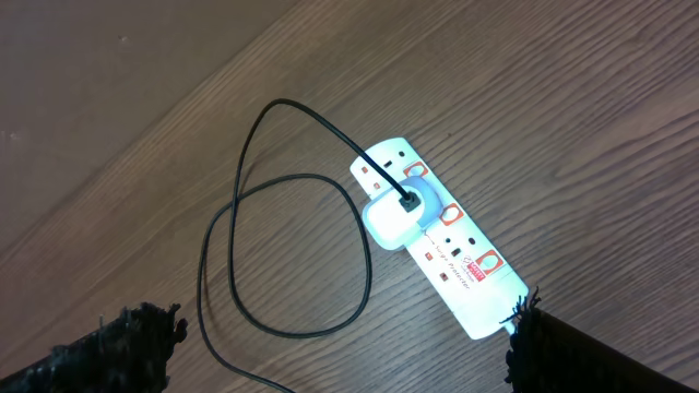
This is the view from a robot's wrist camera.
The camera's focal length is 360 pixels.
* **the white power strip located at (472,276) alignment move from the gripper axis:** right: 109mm; down: 123mm
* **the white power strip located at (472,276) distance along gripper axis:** 182mm
